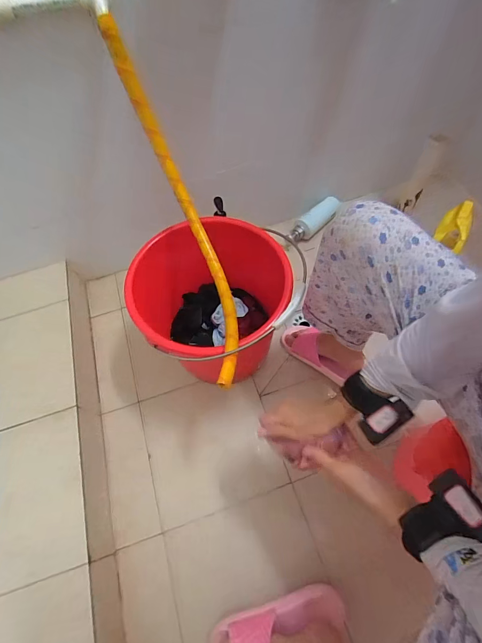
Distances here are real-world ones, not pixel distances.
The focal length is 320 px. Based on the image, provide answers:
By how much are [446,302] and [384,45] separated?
0.823 m

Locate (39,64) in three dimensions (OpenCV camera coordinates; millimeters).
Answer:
(-344, -439, 550)

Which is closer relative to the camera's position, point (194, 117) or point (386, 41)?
point (386, 41)

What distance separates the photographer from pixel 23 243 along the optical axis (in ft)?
2.821

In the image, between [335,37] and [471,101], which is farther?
[471,101]

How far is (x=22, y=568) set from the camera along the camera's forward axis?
590mm

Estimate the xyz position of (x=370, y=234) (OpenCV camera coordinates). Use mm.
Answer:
(165, -111, 409)

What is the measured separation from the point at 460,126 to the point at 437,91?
158 mm

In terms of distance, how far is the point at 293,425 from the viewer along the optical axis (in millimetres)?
494

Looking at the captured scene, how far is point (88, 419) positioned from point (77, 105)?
2.247 ft

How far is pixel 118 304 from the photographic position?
3.224 ft

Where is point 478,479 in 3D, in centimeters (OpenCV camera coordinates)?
(30.6, 20.3, 41.4)

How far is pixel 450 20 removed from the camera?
31.85 inches

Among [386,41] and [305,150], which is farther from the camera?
[305,150]

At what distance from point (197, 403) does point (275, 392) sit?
7.96 inches

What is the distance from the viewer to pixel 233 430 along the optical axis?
78.5cm

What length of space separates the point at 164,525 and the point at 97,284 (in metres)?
0.701

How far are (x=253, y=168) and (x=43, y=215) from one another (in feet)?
2.455

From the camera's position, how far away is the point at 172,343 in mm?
572

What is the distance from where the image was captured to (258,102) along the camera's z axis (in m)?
0.990

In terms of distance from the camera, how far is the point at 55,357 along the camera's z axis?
2.605ft

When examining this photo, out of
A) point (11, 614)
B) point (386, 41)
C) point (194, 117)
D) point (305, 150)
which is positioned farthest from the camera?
point (305, 150)

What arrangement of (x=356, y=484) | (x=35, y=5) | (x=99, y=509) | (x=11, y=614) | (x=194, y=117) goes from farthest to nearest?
(x=194, y=117) > (x=99, y=509) > (x=11, y=614) > (x=35, y=5) > (x=356, y=484)
